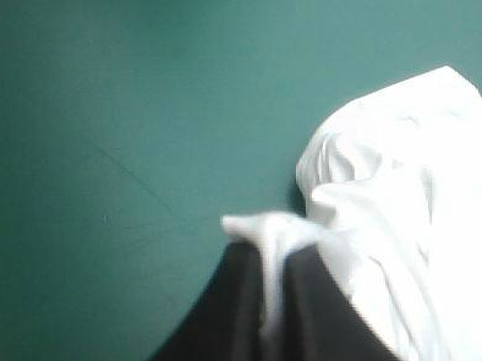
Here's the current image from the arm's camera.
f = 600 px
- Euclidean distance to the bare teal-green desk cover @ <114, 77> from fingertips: 0.388 meters
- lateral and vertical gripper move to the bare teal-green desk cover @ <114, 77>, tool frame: left: 0.123 meters, down: 0.062 meters
